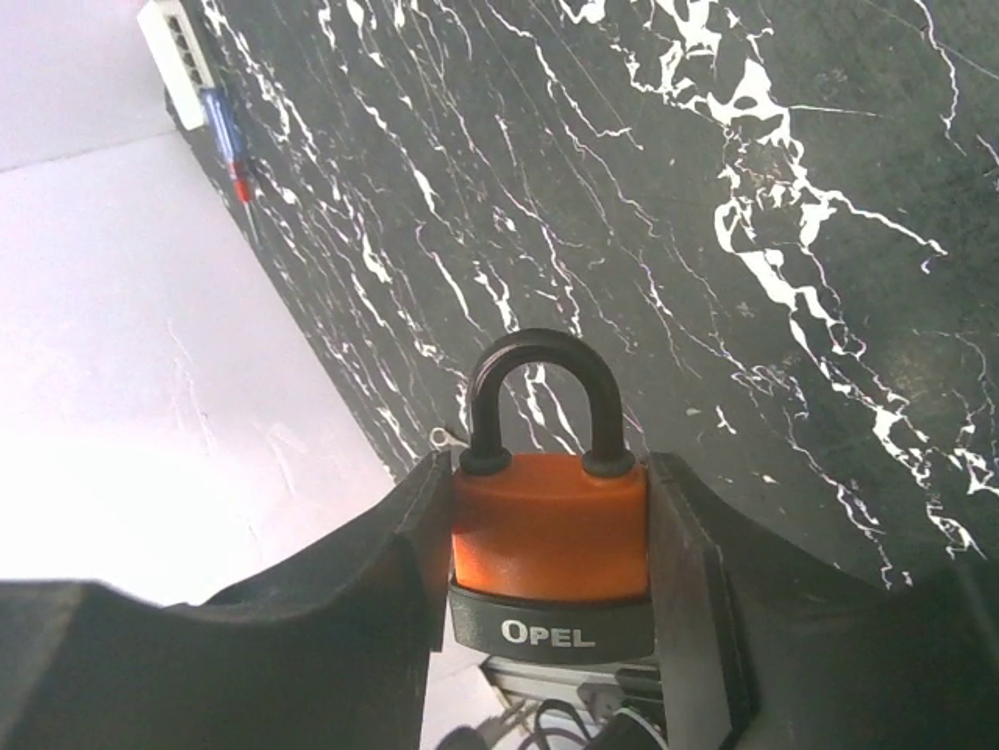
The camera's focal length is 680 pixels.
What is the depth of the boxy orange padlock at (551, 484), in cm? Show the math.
True size ≈ 7.2 cm
Opposite edges: (551, 330), (551, 663)
Size in pixels = 663 - 330 = 333 px
Distance from the camera = focal length · true size / size in pixels = 680 · 7.2 / 333 = 14.7 cm
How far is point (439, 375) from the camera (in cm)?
54.3
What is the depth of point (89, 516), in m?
0.66
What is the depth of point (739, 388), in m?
0.31
